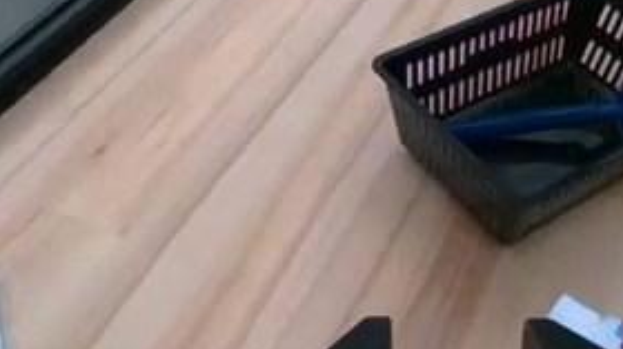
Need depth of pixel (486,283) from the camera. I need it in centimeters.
32.3 centimeters
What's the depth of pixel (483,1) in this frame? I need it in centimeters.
47.9 centimeters
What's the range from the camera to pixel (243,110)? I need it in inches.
16.1 inches
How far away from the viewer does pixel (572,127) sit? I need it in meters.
0.380 meters
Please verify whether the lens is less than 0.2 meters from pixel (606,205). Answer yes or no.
no
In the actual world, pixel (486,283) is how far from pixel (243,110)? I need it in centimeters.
16.8 centimeters
